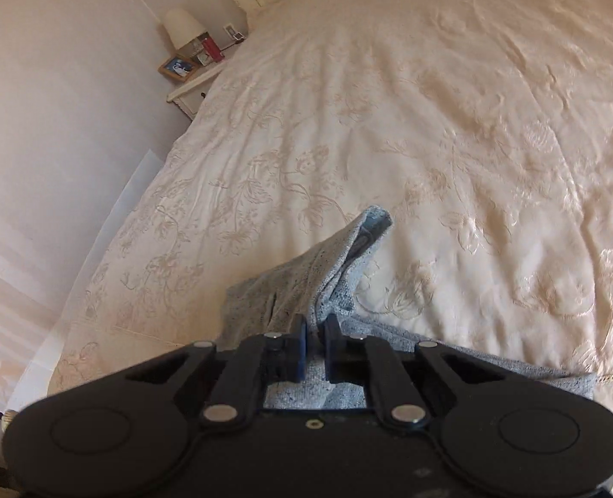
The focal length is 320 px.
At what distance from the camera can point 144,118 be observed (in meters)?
1.494

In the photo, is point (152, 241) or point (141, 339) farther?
point (152, 241)

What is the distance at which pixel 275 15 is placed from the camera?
1.193 meters

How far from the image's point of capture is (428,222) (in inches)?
13.12

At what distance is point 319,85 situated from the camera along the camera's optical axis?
2.093 feet

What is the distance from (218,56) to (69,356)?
1530mm

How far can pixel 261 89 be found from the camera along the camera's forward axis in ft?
2.527

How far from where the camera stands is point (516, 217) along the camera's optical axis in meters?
0.284

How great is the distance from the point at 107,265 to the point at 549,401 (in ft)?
2.578

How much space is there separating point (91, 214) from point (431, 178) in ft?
4.764

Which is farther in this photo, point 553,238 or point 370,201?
point 370,201

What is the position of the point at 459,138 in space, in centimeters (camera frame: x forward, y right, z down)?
(37.6, 20.6, -15.0)

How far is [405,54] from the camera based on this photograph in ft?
1.816

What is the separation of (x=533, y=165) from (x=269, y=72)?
77.1 cm

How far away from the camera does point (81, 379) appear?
18.95 inches

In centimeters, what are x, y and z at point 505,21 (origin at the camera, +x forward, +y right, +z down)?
(47.4, 44.8, -51.6)

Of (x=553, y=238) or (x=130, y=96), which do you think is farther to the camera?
(x=130, y=96)

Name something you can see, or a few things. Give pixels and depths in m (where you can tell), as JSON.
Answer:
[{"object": "pants", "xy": [333, 271]}, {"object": "lamp", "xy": [182, 26], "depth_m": 1.395}, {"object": "embroidered bedspread", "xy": [479, 134], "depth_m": 0.362}, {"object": "white nightstand", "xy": [191, 91], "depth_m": 1.564}]
